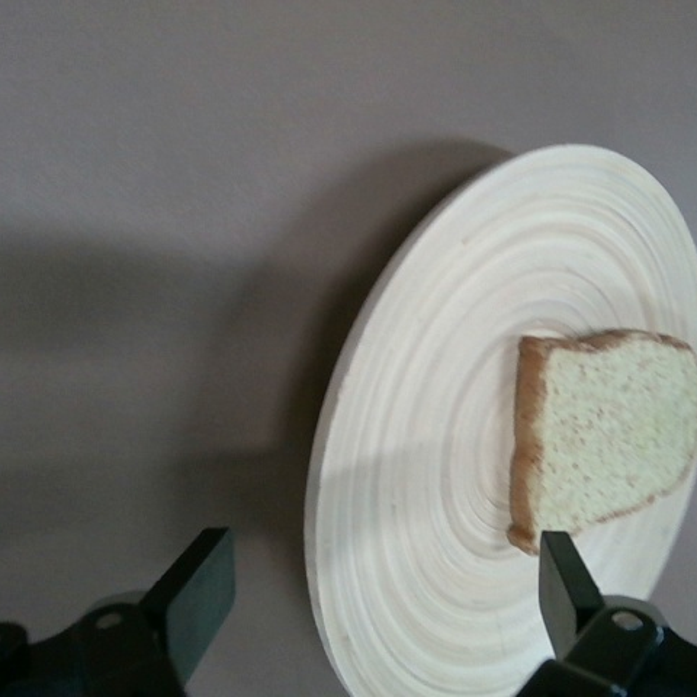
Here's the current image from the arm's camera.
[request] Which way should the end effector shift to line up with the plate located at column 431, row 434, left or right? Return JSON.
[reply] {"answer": "right"}
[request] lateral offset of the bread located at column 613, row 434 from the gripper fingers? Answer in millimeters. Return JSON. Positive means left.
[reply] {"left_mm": -119}
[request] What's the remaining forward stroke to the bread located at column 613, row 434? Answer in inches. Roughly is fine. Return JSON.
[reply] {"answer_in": 6}
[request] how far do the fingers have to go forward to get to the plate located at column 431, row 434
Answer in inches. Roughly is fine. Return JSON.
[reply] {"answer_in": 4}
